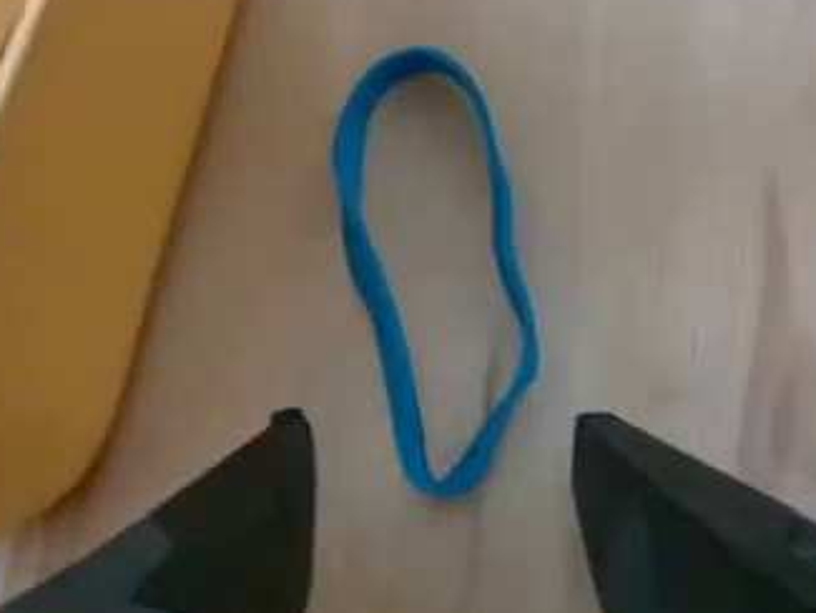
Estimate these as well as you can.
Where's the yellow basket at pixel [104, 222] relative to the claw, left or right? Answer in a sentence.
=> To line up with the yellow basket at pixel [104, 222], the gripper must shift left.
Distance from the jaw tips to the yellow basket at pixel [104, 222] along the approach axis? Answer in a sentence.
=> Ignoring sideways offset, the yellow basket at pixel [104, 222] is ahead of the fingertips along the gripper's pointing direction by 1.6 centimetres.
